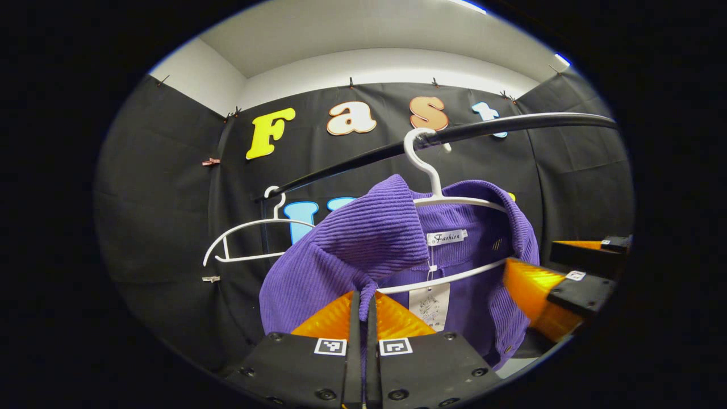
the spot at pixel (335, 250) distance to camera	13.4cm.
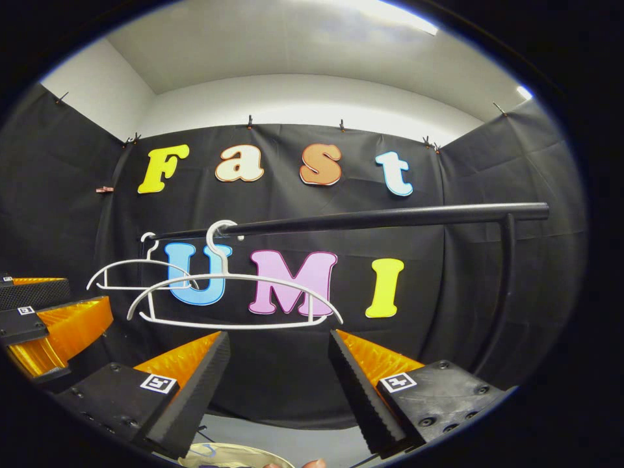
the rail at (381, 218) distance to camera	19.3cm.
